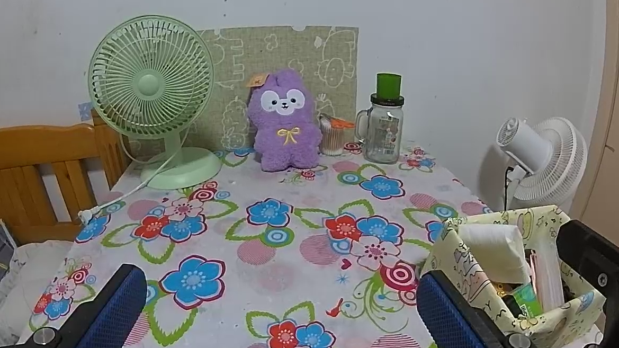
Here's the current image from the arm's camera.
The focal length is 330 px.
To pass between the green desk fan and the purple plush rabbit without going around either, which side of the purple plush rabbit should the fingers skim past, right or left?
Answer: left
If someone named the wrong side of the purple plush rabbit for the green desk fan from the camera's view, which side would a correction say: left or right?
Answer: left
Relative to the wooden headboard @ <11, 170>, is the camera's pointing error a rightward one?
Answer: yes
